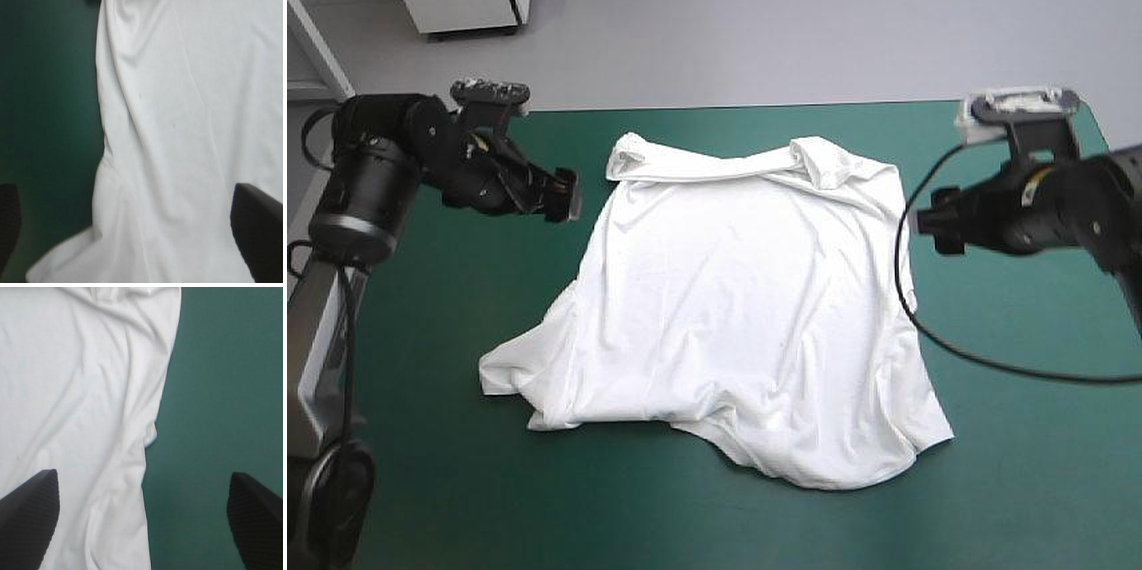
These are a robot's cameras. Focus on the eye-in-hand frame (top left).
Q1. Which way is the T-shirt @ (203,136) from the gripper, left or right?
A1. right

